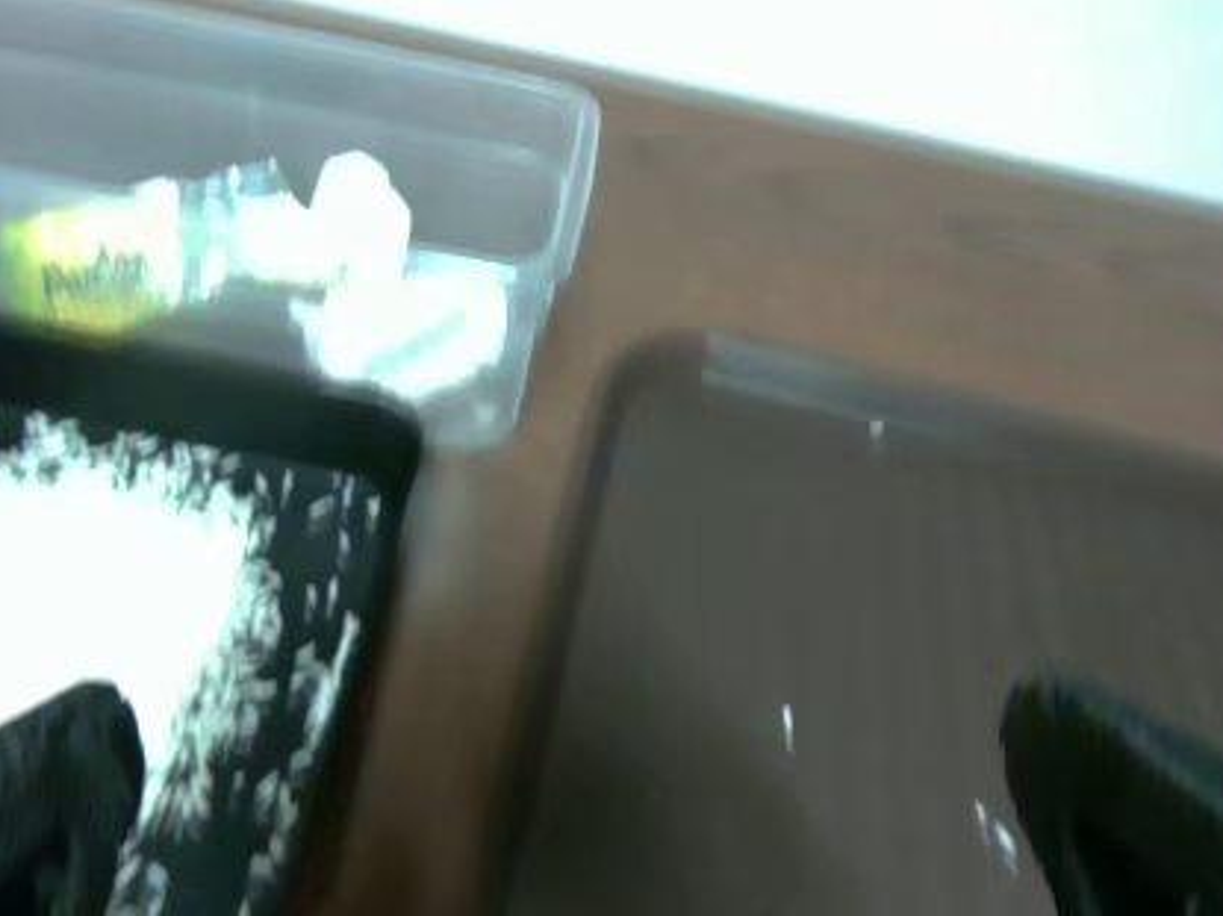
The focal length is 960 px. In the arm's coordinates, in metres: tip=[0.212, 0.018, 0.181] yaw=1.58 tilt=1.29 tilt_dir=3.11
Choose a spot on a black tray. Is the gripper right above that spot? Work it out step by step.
Black tray: at (358, 431)
Where the gripper would land: below the image
Offset right in the image ≈ -0.049 m
Offset up in the image ≈ 0.199 m
Image right, in the arm's axes = (cos(yaw), sin(yaw)) = (cos(1.58), sin(1.58)) = (-0.009, 1.000)
Image up, in the arm's axes = (-sin(yaw), cos(yaw)) = (-1.000, -0.009)
Move = offset right * image right + offset up * image up = -0.049 * (-0.009, 1.000) + 0.199 * (-1.000, -0.009) = (-0.199, -0.051) m
Target = tip + move = (0.212, 0.018) + (-0.199, -0.051) = (0.013, -0.033) m
Length of the move = sqrt((-0.199)^2 + (-0.051)^2) = 0.205 m
Lined up (within 0.02 m)? 0.205 >= 0.02, so no
